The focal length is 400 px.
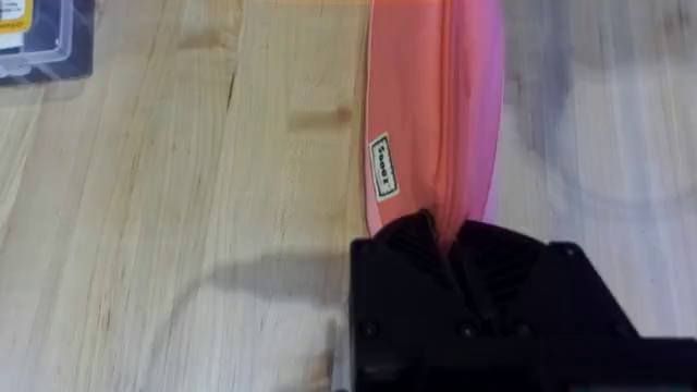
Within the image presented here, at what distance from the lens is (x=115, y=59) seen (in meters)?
0.30

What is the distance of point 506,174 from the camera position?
27.5cm

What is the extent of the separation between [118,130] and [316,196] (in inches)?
6.02

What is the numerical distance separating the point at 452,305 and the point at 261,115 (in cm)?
20.8

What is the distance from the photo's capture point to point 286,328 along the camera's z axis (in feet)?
0.82

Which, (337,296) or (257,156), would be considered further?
(257,156)

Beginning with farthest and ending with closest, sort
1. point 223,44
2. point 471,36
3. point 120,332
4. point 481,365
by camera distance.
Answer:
point 223,44 → point 120,332 → point 471,36 → point 481,365

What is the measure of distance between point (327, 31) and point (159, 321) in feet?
0.78

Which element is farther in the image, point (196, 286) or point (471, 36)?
point (196, 286)

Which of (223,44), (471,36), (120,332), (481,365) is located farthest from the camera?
(223,44)

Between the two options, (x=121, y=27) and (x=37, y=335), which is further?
(x=121, y=27)

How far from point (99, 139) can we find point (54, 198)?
1.97 inches

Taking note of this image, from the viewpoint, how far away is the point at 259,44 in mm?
303

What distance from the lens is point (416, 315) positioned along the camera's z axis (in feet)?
0.41

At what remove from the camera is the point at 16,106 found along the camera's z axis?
293 millimetres

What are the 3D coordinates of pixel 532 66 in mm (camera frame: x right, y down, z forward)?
(139, -99, 295)

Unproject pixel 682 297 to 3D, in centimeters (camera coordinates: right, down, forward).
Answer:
(21.5, 6.2, 25.2)

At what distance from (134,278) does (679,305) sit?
1.148 ft

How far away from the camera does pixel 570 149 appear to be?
0.914 ft

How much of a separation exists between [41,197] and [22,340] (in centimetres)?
9.4

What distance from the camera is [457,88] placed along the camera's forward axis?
0.18 metres

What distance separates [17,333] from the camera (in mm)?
253

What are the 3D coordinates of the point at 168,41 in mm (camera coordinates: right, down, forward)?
(-136, -122, 305)
